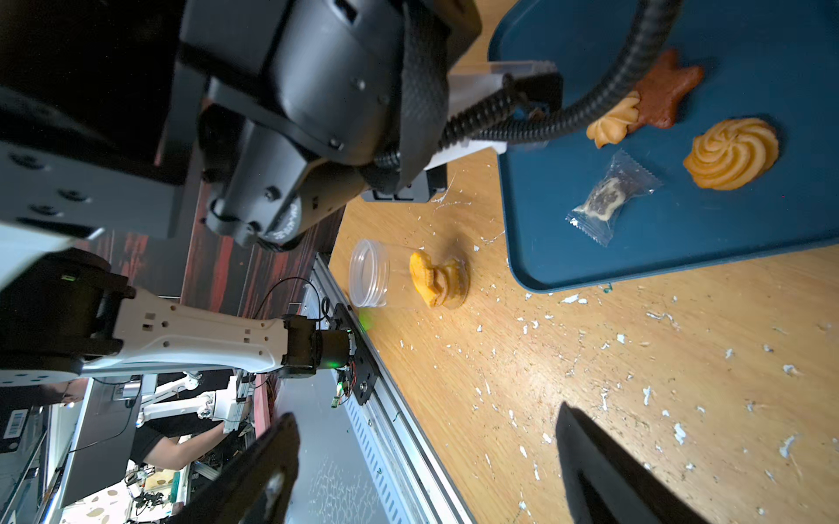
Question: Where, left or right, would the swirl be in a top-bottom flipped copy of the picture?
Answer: Right

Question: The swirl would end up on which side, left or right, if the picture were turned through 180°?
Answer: Left

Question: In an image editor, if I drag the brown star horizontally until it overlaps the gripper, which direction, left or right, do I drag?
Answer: Left

